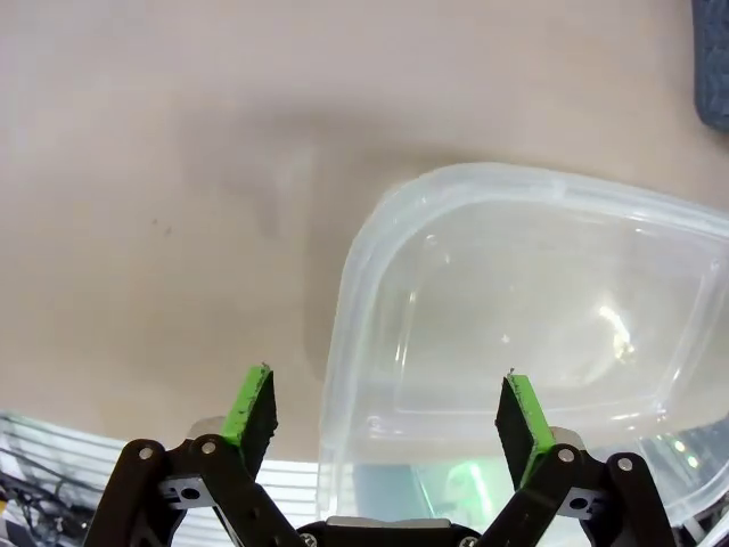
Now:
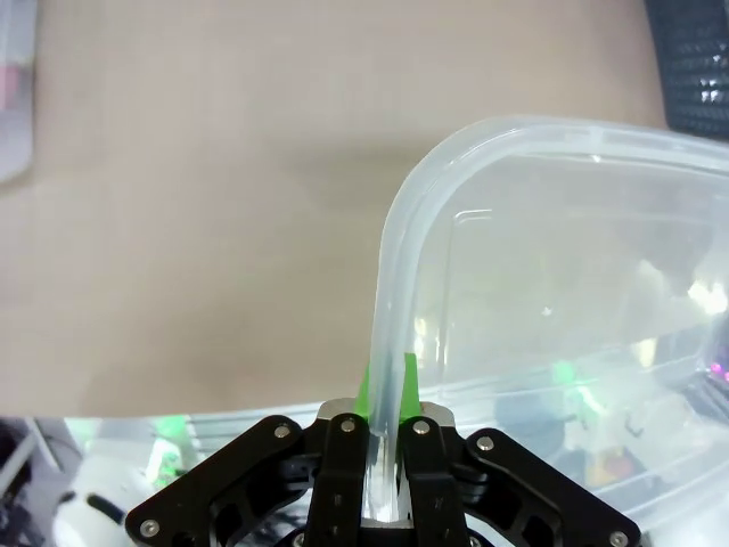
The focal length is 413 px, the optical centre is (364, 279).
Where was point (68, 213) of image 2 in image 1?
out of view
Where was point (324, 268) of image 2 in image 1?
[16, 232]
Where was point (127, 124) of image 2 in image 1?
out of view
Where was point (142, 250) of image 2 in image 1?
out of view
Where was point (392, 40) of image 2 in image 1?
out of view
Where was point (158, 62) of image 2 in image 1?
out of view
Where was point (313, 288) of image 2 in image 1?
[7, 261]
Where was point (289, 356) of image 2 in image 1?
out of view
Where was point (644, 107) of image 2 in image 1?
[670, 65]
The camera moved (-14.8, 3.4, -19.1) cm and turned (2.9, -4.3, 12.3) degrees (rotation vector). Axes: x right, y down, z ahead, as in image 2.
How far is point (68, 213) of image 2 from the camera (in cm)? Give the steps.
Same point in image 1: out of view, so can't triangulate
Estimated depth ≈ 33.0 cm
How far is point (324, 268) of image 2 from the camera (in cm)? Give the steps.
Same point in image 1: (16, 232)
Lens distortion: too large to triangulate
Estimated depth ≈ 38.0 cm
